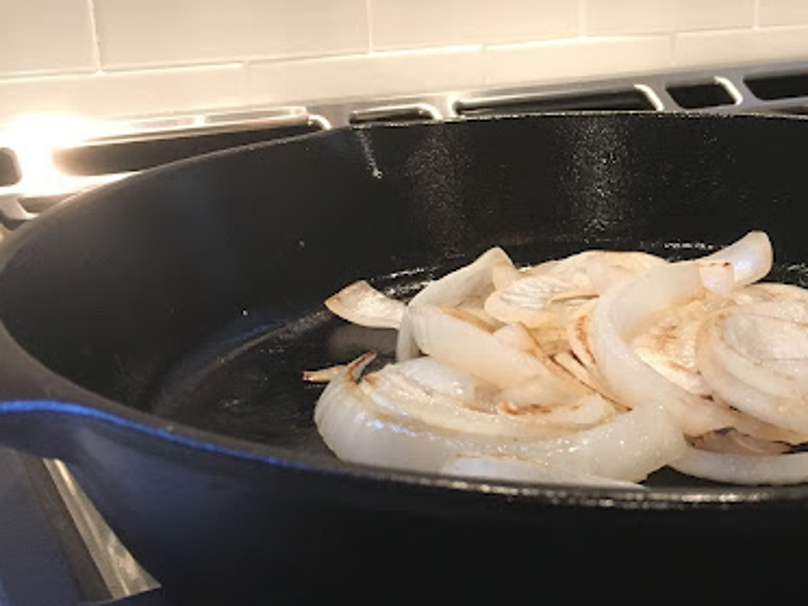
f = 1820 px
<question>How far from the camera would you say the caramelized onion slice seen at (x=439, y=446) is?</question>
<answer>From the lens, the caramelized onion slice seen at (x=439, y=446) is about 35.9 centimeters away.</answer>
<question>What is the Euclidean distance between the caramelized onion slice seen at (x=439, y=446) and the point at (x=678, y=150)?</question>
<answer>The actual distance between the caramelized onion slice seen at (x=439, y=446) and the point at (x=678, y=150) is close to 19.0 centimeters.</answer>
<question>Can you tell how far the point at (x=678, y=150) is from the camera?</question>
<answer>The camera is separated from the point at (x=678, y=150) by 52.8 centimeters.</answer>
<question>Say the depth of the point at (x=778, y=185).</question>
<answer>The depth of the point at (x=778, y=185) is 52.5 centimeters.</answer>
<question>Give me the range from the camera to the point at (x=463, y=146).</question>
<answer>The distance between the lens and the point at (x=463, y=146) is 51.3 centimeters.</answer>
